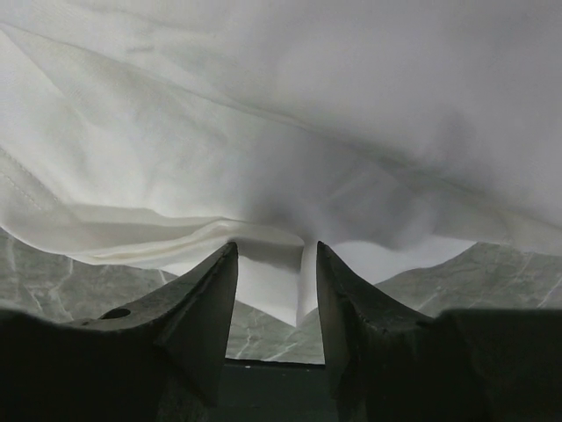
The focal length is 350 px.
Who's closer to the camera, the white shirt at column 263, row 158 or the spot at column 68, row 289? the white shirt at column 263, row 158
Check which of the spot at column 274, row 379 and the spot at column 400, row 170 is farther from the camera. the spot at column 274, row 379
What is the depth value of the spot at column 239, row 355? about 9.2 inches
